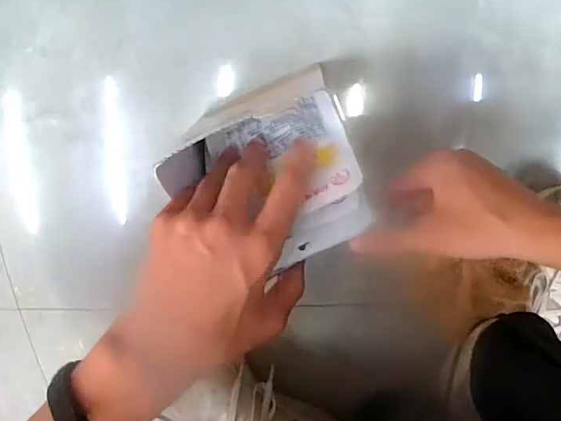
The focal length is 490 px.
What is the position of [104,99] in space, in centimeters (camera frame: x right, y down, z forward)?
(-16.1, -9.8, 40.7)

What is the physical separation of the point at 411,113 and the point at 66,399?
33.4 cm

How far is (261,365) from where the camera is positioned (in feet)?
1.661

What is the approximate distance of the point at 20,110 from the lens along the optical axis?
415 millimetres

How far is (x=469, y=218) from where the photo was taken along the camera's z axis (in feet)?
0.930

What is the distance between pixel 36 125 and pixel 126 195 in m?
0.117

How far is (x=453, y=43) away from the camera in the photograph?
37.4 centimetres

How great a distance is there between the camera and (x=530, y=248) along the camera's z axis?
0.841 feet

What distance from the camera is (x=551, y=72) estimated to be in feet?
1.233

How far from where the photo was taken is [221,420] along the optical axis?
1.408 feet

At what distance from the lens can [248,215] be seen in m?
0.269

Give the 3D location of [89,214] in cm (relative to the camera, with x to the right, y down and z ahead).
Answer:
(-18.6, 0.0, 44.6)

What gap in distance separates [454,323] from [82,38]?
1.258 ft

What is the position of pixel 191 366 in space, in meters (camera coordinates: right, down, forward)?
(-0.054, 0.086, 0.265)

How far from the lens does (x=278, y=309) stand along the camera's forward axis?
0.968ft
